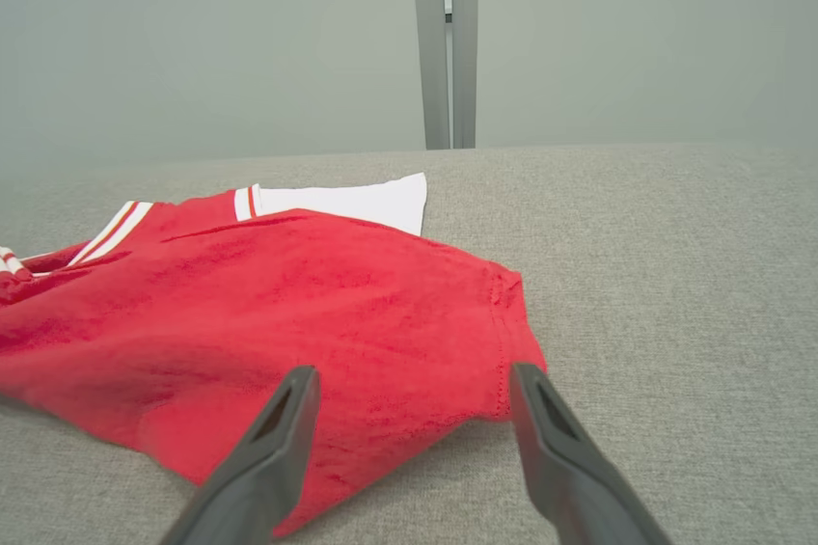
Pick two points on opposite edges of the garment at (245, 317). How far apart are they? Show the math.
Actual size ≈ 12.3 cm
Edge pixels: (176, 471), (294, 210)
Apparent size = sqrt((294 - 176)^2 + (471 - 210)^2) = 286 px
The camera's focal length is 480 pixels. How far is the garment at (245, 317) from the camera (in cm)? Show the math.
Distance from the camera = focal length * actual size / apparent size = 480 * 12.3 / 286 = 20.6 cm
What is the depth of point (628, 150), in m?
0.385
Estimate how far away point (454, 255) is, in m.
0.223
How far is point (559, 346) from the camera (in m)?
0.224
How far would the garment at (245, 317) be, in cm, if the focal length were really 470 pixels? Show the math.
Distance from the camera = focal length * actual size / apparent size = 470 * 12.3 / 286 = 20.2 cm
